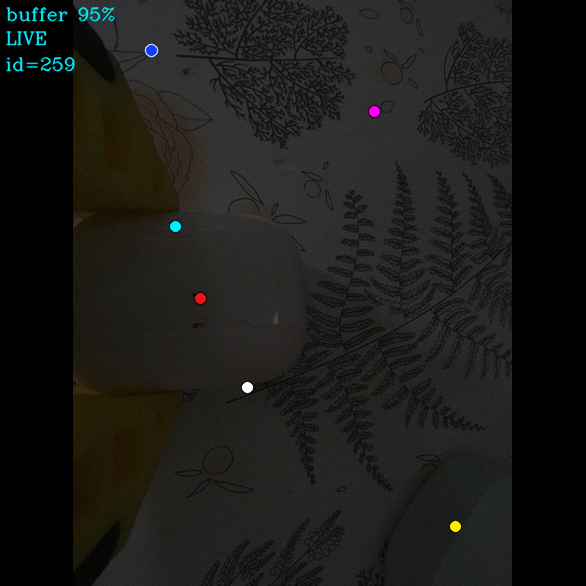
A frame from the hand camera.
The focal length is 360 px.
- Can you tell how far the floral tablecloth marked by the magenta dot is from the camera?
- 0.127 m
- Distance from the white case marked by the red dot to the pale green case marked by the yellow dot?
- 0.094 m
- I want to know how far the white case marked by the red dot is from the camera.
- 0.081 m
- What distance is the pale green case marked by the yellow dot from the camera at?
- 0.099 m
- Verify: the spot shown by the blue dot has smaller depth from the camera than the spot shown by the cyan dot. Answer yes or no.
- no
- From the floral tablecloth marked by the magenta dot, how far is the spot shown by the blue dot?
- 0.075 m
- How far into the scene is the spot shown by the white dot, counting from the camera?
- 0.105 m
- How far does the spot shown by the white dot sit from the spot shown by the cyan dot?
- 0.051 m
